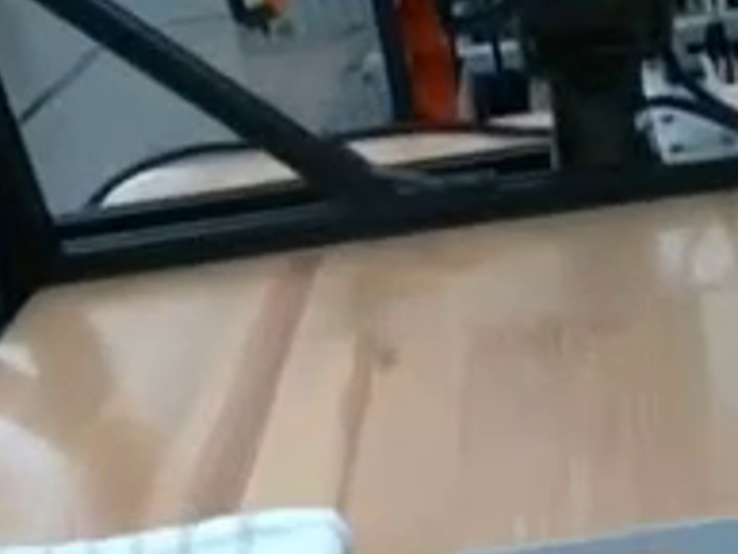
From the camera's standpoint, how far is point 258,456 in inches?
22.21

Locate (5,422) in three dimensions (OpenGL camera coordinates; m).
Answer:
(-0.182, -0.075, -0.645)

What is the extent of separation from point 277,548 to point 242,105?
1.149ft

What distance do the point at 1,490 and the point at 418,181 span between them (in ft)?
1.02

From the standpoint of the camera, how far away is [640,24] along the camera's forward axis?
697 millimetres

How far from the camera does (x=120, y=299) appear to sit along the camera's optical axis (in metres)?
0.76

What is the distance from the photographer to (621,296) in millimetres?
632

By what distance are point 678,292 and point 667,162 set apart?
133 millimetres

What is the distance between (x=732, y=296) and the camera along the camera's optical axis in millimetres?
607

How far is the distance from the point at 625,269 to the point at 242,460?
0.766ft

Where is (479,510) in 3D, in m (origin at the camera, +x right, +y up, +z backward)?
(0.045, -0.094, -0.490)

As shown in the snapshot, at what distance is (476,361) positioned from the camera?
60.1cm

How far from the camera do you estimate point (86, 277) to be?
80.3 centimetres

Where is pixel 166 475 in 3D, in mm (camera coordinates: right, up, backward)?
(-90, -91, -564)

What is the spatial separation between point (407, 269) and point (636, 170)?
0.15 meters

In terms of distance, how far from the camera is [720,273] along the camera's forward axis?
2.070 feet

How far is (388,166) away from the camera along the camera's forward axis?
2.594 ft
